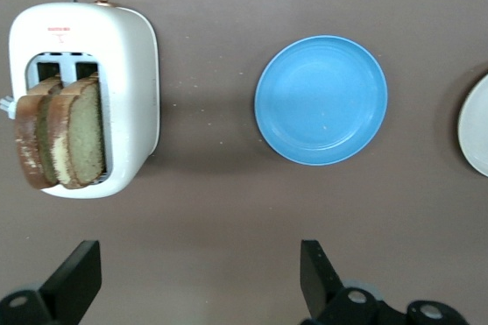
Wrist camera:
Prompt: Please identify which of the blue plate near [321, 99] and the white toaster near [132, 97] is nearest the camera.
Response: The white toaster

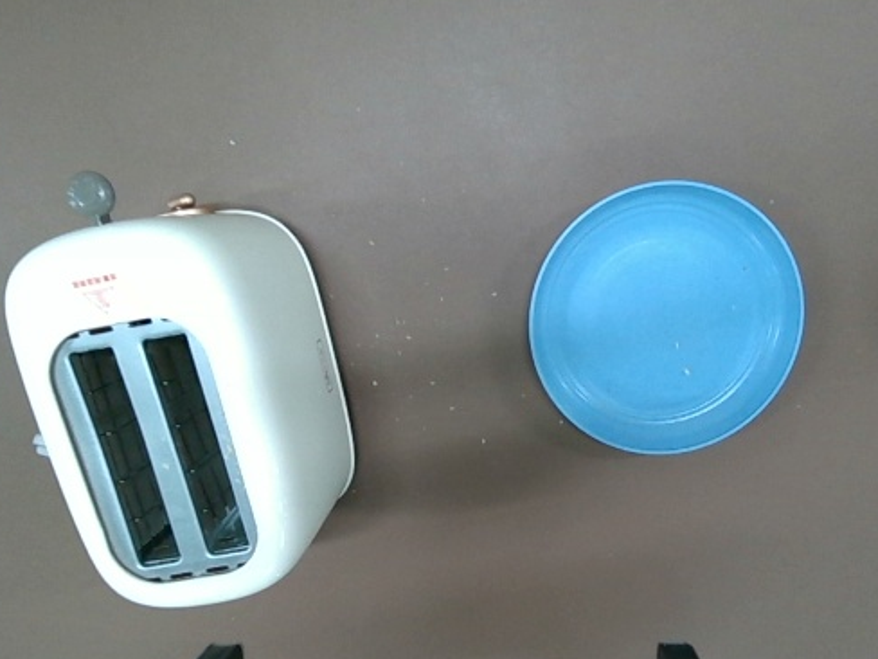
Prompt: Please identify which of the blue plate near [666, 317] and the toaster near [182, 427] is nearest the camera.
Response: The toaster

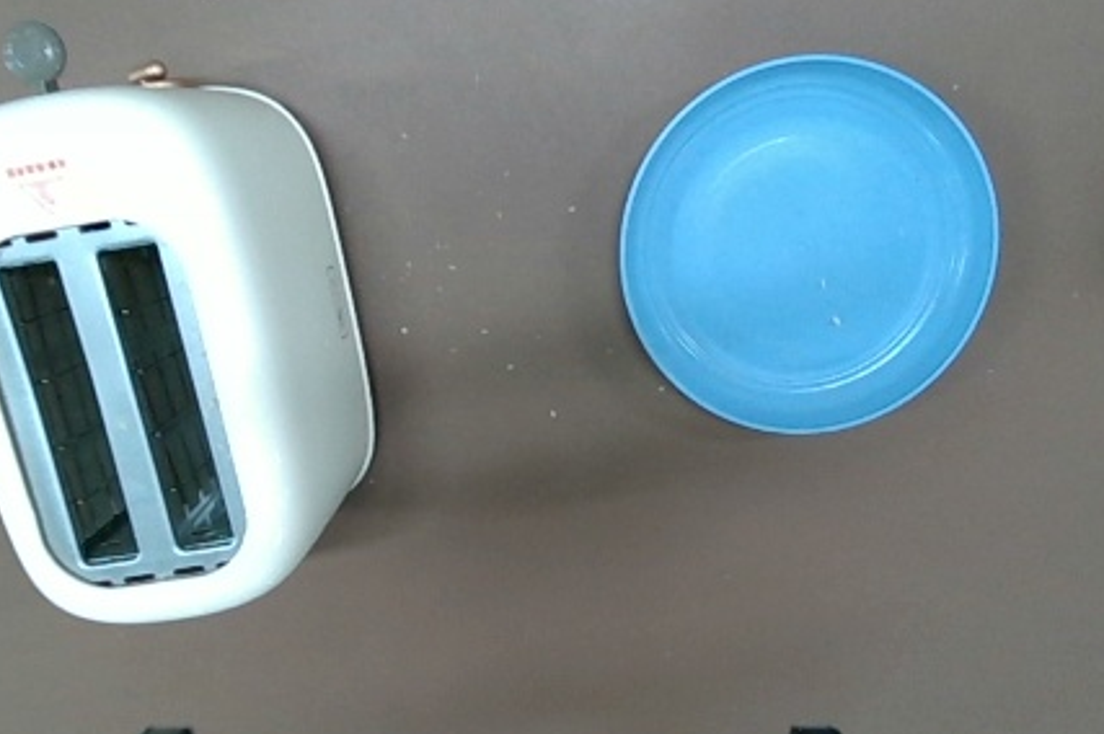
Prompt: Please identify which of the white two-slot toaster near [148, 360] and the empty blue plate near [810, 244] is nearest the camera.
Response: The white two-slot toaster

